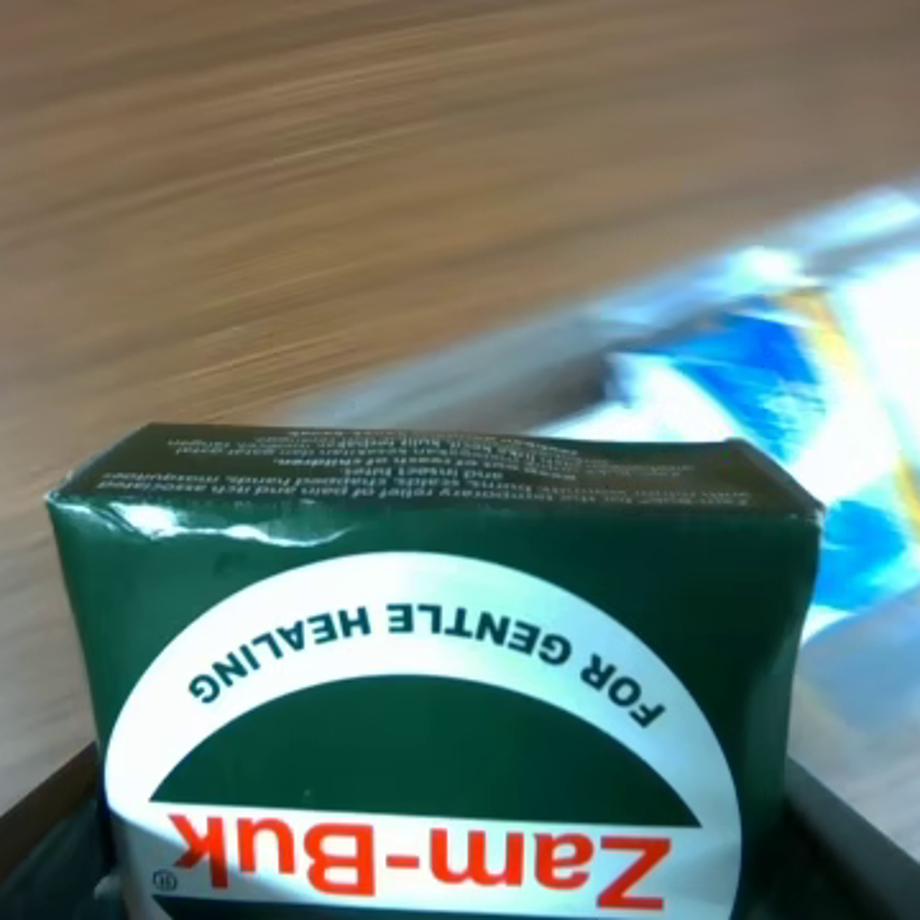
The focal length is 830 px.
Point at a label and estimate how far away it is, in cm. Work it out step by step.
Position in the image: (376, 614)
Endpoints: (113, 733), (714, 736)
Size in pixels = sqrt((714 - 113)^2 + (736 - 733)^2) = 601 px
Physical size: about 5.0 cm
Distance from the camera = focal length * physical size / size in pixels = 830 * 5.0 / 601 = 6.9 cm
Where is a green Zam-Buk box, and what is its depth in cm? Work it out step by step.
Position in the image: (440, 637)
Endpoints: (88, 672), (790, 672)
Size in pixels = 790 - 88 = 702 px
Physical size: about 5.7 cm
Distance from the camera = focal length * physical size / size in pixels = 830 * 5.7 / 702 = 6.7 cm
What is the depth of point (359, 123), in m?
0.32
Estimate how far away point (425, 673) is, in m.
0.07
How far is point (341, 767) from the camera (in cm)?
6.8
